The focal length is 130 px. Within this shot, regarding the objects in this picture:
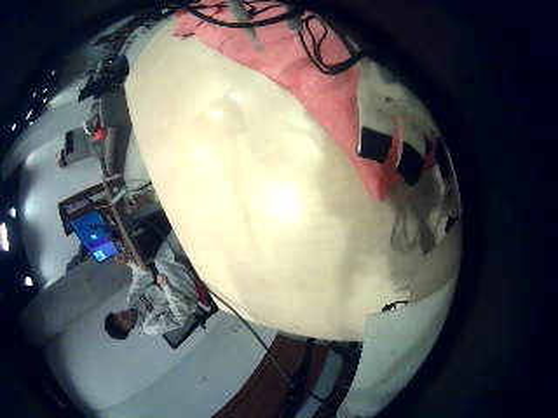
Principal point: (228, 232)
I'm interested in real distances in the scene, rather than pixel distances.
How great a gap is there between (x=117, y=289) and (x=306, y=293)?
2.469 meters

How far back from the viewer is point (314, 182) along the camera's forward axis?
3.50 inches

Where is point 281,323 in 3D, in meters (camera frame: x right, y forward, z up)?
(0.099, 0.199, -0.169)

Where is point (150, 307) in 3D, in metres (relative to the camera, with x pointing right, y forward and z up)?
(-0.648, 0.898, -0.638)

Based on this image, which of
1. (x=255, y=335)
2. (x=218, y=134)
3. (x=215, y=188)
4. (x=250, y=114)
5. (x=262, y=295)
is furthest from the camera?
(x=255, y=335)

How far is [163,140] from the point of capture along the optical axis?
176mm

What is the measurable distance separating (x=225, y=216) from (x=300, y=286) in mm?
130

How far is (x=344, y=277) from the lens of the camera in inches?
3.97

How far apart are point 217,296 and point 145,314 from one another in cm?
98.6

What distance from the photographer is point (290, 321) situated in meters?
0.182

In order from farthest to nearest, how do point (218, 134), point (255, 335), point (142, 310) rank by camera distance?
point (142, 310), point (255, 335), point (218, 134)

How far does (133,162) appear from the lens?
2.105 meters

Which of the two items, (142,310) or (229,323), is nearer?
(142,310)

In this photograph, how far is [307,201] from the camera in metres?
0.099

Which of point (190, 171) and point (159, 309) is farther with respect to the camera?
point (159, 309)

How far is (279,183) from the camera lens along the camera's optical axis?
108 millimetres

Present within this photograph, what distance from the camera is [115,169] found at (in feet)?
8.225

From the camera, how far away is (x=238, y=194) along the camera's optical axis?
14.0 centimetres

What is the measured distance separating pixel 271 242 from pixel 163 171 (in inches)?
8.76

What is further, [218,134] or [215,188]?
[215,188]

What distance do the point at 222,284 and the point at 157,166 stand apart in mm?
274

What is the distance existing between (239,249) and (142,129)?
0.321 metres

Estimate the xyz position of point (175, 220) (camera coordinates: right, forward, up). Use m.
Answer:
(-0.112, 0.264, 0.024)
